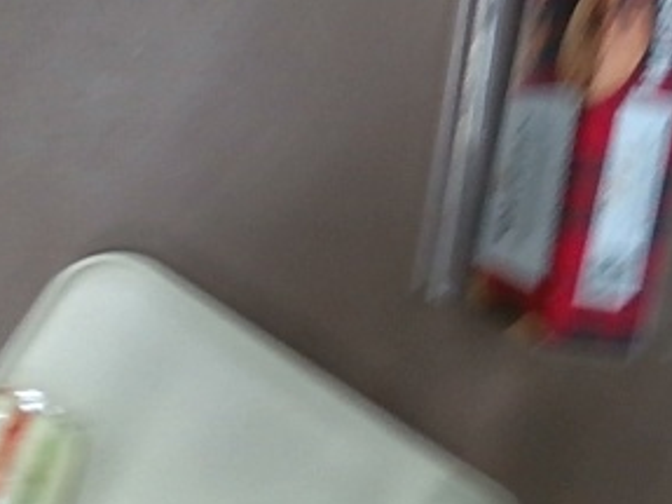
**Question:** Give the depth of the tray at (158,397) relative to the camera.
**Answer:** 43.1 cm.

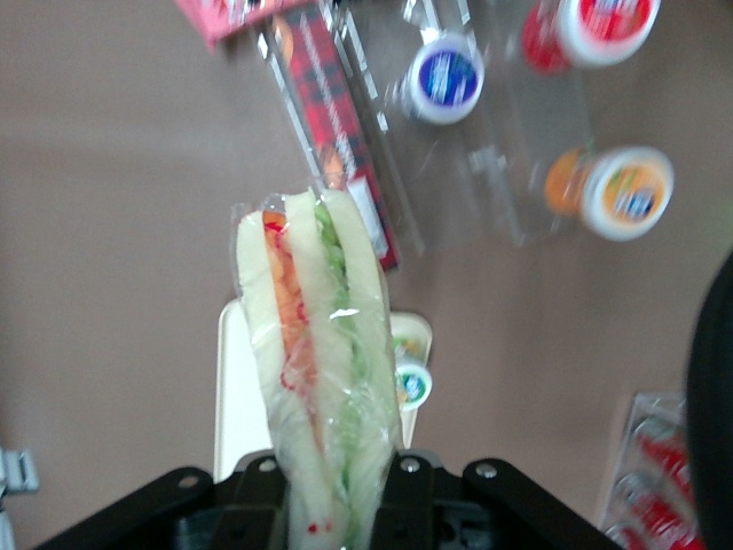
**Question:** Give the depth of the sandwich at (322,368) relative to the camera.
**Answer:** 11.8 cm.

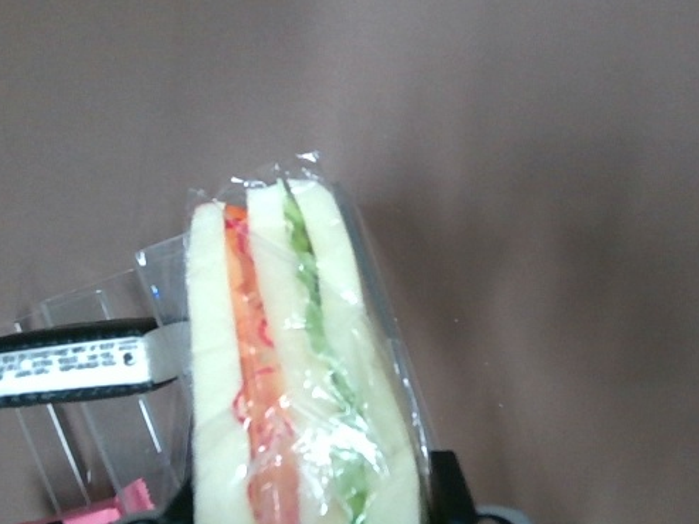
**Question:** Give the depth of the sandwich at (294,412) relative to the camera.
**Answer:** 11.3 cm.

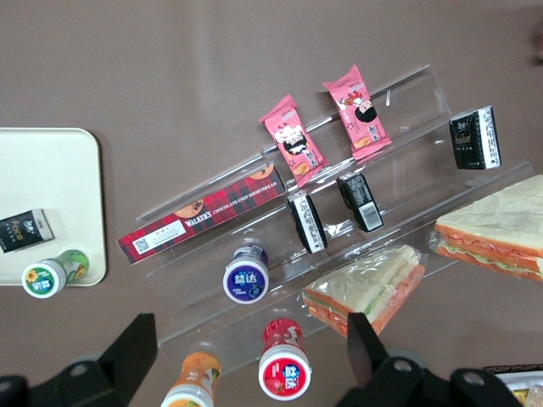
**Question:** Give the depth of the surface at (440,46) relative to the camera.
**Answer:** 51.6 cm.

